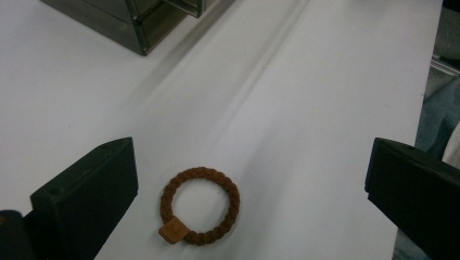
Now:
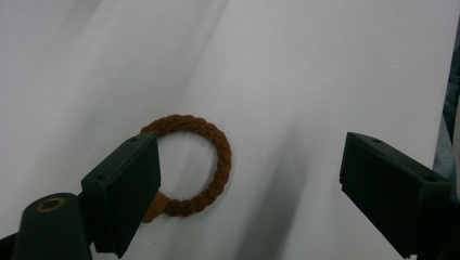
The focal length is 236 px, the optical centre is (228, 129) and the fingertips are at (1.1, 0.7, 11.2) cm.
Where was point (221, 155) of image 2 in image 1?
[232, 202]
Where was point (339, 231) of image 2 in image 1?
out of view
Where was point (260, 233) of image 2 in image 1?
out of view
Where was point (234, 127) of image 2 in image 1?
[245, 182]
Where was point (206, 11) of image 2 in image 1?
[235, 95]
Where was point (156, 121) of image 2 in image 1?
[181, 173]
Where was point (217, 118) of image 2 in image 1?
[233, 174]
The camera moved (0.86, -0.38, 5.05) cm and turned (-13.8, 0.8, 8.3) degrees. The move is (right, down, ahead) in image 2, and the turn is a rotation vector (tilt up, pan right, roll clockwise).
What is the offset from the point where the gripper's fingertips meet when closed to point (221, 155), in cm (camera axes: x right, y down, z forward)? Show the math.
Same point in image 1: (232, 202)
Lens distortion: small
Without the rotation = (232, 202) rotated by (13.8, -0.8, -8.3) degrees = (235, 142)
Shift in x = 235 - 221 = 14 px
Pixels from centre = 235 - 228 = 7 px
Depth = (focal length · move right - pixels from centre · move ahead) / shift = (236 · 0.86 - 7 · 5.05) / 14 = (202.96 - 35.35) / 14 = 167.61 / 14 = 12.0 cm
Right of the camera = (x - centre x) · depth / focal length = (221 - 228) · 12.0 / 236 = -0.4 cm
Down from the camera = (y - centre y) · depth / focal length = (155 - 129) · 12.0 / 236 = 1.3 cm
From the fingertips = (right, down, depth) - fingertips = (-0.4, 1.3, 12.0) - (1.1, 0.7, 11.2) = (-1.5, 0.6, 0.8) cm
Between the fingers? yes
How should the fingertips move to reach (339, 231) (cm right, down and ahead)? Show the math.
Same point in image 1: out of view, so can't triangulate
Depth ≈ 12.3 cm
Right of the camera = (x - centre x) · depth / focal length = (339 - 228) · 12.3 / 236 = 5.8 cm
Down from the camera = (y - centre y) · depth / focal length = (231 - 129) · 12.3 / 236 = 5.3 cm
From the fingertips = (right, down, depth) - fingertips = (5.8, 5.3, 12.3) - (1.1, 0.7, 11.2) = (4.7, 4.6, 1.1) cm
Between the fingers? no
